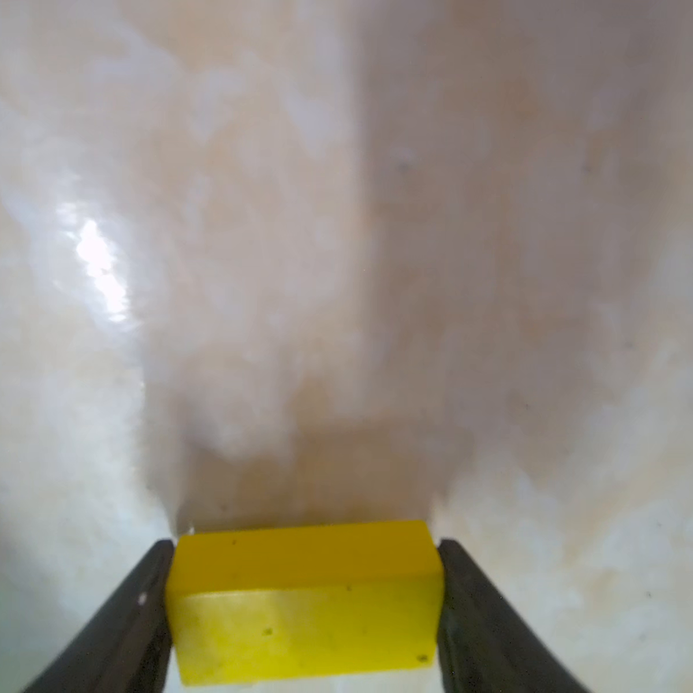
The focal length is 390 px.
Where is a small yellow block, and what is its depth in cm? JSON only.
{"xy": [306, 600], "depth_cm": 8.2}
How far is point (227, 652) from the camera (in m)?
0.086
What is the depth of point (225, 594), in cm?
8.1
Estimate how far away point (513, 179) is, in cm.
8.2
